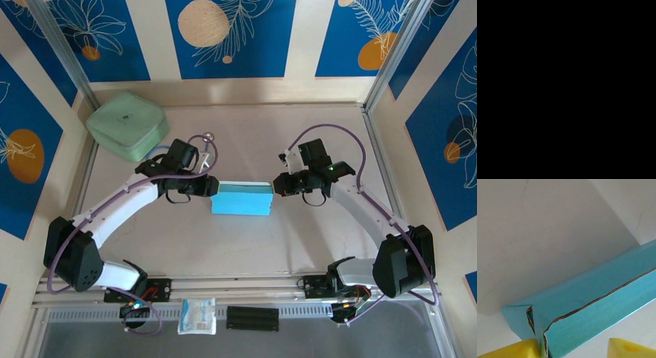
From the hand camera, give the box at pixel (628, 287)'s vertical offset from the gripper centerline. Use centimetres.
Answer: That's 1.2 centimeters up, gripper frame.
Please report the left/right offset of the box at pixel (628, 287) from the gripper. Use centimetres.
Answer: Approximately 3.1 centimeters right.
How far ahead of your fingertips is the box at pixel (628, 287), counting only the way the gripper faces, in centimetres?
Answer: Something like 3.4 centimeters.
